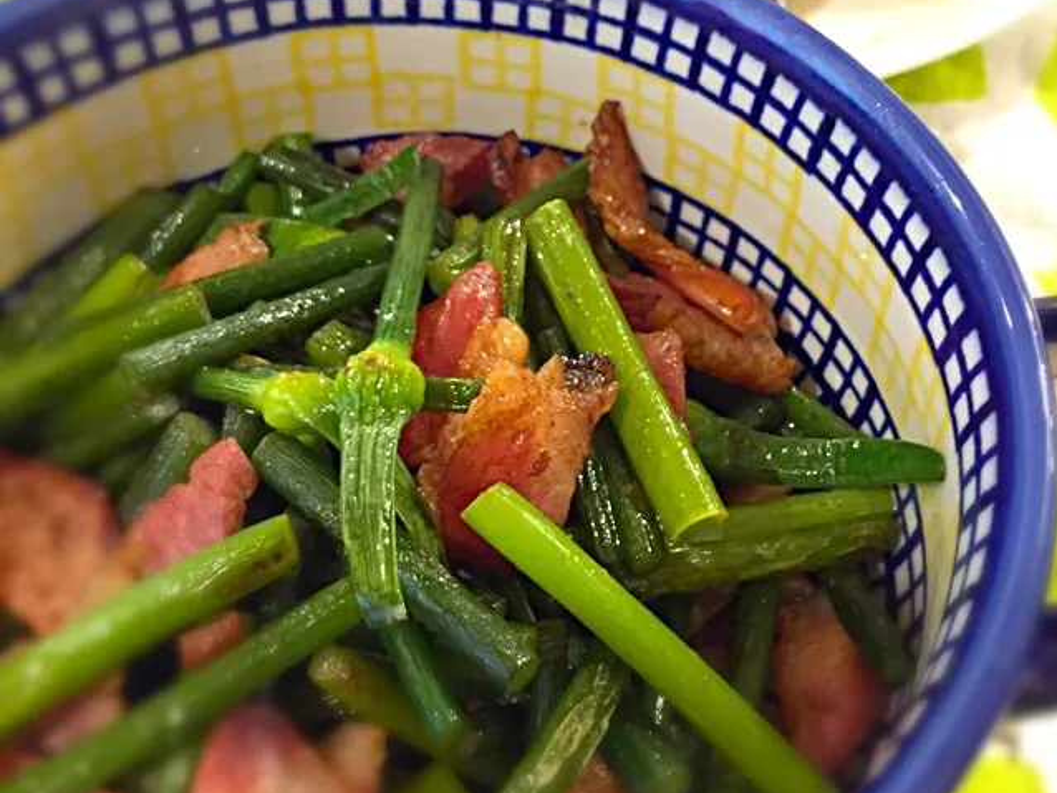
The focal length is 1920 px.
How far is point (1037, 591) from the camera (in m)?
0.229
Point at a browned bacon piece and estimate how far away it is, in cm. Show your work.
Location: (653, 245)
Opposite edges: (588, 144), (744, 333)
Size in pixels = √((744 - 588)² + (333 - 144)²) = 245 px
True size ≈ 3.6 cm
Distance = focal length · true size / size in pixels = 1920 · 3.6 / 245 = 28.2 cm
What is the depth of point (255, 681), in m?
0.241
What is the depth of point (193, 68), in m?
0.276
